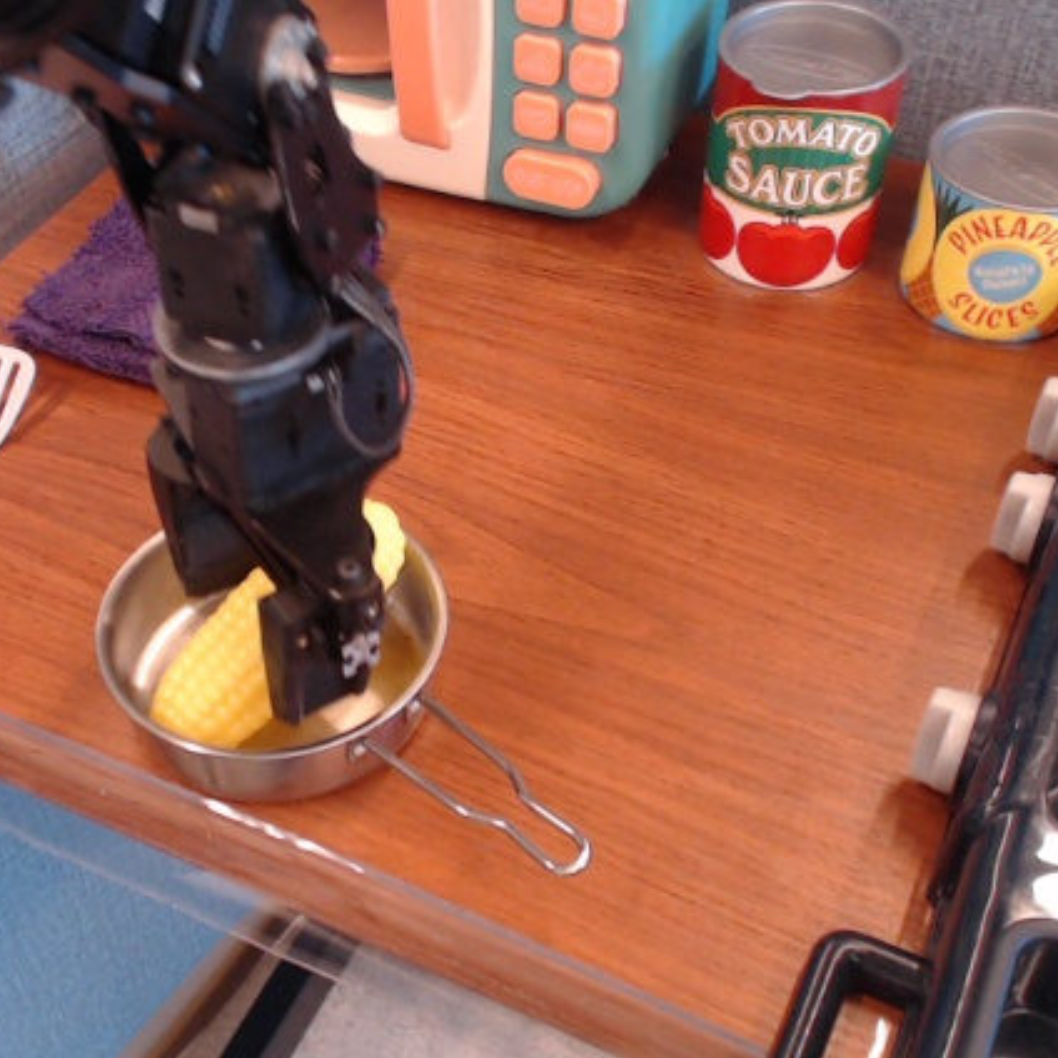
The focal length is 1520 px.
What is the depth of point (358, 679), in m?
0.401
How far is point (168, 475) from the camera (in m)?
0.398
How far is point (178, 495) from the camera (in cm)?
40.4
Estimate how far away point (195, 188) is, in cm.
31.9
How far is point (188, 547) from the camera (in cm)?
41.8
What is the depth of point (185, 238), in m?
0.319
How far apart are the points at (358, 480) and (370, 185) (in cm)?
7.4
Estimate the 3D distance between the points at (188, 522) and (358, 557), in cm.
7.8
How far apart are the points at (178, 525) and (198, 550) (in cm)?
1.3
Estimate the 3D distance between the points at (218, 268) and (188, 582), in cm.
13.0
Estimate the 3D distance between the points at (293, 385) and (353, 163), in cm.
5.3
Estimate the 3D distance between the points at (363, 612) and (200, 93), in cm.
14.4
